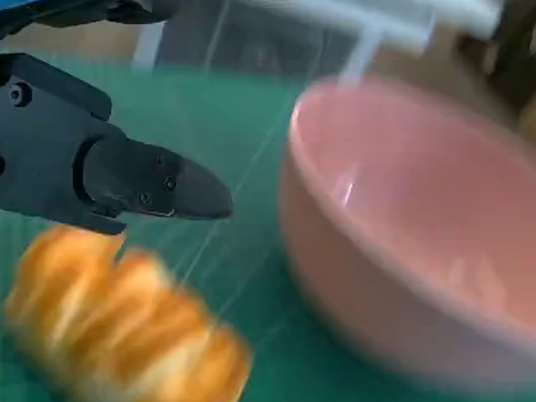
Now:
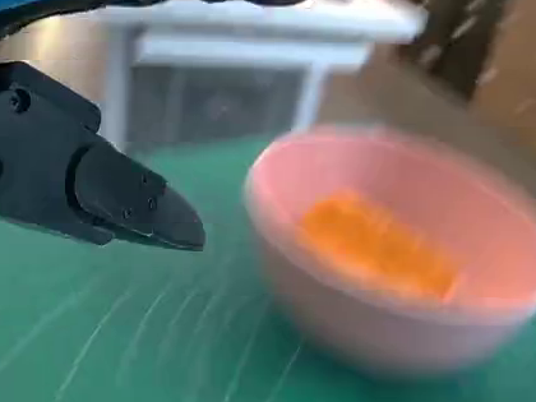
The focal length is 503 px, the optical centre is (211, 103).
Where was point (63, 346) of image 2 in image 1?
[18, 241]
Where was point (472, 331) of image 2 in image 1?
[511, 356]
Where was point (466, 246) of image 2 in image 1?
[508, 252]
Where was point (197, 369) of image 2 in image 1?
hidden
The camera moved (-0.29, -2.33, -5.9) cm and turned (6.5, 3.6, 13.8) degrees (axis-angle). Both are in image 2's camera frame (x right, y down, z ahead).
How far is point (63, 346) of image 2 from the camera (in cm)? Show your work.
In image 1: (18, 241)
Lens distortion: small
Without the rotation = (18, 241) rotated by (-6.5, -3.6, -13.8) degrees = (20, 358)
Disparity in x = 20 - 63 = -43 px
Pixels from centre = 20 - 211 = -191 px
Depth = (focal length * move right - pixels from centre * move ahead) / disparity = (503 * (-0.29) - (-191) * (-5.9)) / (-43) = (-145.87 - 1126.9) / (-43) = -1272.77 / (-43) = 29.6 cm
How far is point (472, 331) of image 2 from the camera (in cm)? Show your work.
In image 1: (511, 356)
Lens distortion: small
Without the rotation = (511, 356) rotated by (-6.5, -3.6, -13.8) degrees = (544, 341)
Disparity in x = 544 - 472 = 72 px
Pixels from centre = 544 - 211 = 333 px
Depth = (focal length * move right - pixels from centre * move ahead) / disparity = (503 * (-0.29) - 333 * (-5.9)) / 72 = (-145.87 - (-1964.7)) / 72 = 1818.83 / 72 = 25.3 cm
